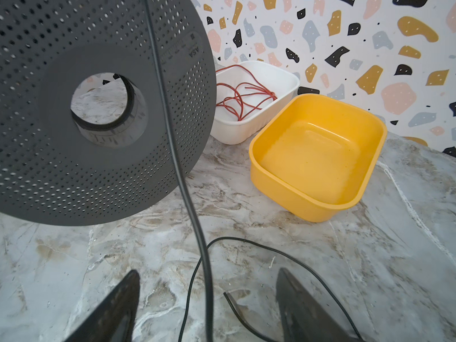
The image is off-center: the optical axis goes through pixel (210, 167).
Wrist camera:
Using camera axes x right, y up, z backward, what displacement in cm would take the gripper's fingertips to the dark grey perforated spool?
=> (-10.3, 11.1, -1.2)
